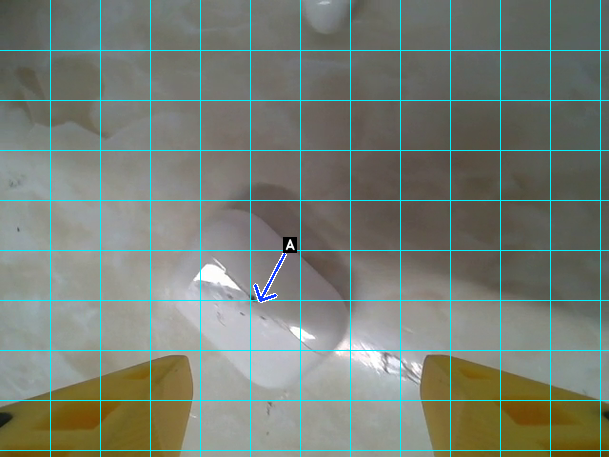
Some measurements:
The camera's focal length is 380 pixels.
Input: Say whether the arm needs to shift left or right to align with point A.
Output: left
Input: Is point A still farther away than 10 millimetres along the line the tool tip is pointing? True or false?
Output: True.
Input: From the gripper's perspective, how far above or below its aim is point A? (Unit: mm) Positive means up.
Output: 4
